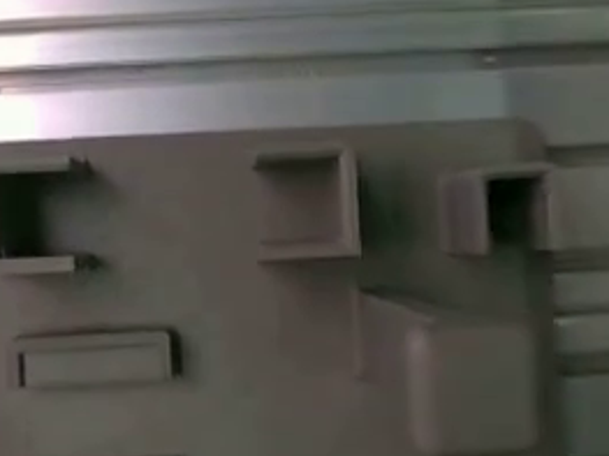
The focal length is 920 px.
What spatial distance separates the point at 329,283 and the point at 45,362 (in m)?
0.106

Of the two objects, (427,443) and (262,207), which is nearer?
(427,443)

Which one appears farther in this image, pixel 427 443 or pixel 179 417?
pixel 179 417

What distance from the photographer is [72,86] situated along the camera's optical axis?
13.35 inches

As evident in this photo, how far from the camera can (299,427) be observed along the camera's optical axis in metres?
0.340

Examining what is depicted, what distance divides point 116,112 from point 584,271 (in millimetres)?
188

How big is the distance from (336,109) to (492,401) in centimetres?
16.8

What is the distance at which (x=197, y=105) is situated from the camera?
13.46 inches

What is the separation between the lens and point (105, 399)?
0.333 m

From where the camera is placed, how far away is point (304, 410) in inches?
13.38

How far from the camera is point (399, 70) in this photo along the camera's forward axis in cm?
35.0

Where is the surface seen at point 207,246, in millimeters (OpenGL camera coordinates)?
(-36, -7, -336)

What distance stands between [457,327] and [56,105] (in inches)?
7.65

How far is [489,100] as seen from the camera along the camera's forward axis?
35.3cm

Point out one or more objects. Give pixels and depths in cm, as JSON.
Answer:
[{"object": "grey parts tray", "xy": [214, 285], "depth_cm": 33.6}]

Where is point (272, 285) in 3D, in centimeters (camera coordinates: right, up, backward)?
(-1.2, -2.1, -33.8)

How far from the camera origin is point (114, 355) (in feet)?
1.062

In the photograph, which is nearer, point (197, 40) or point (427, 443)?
point (427, 443)
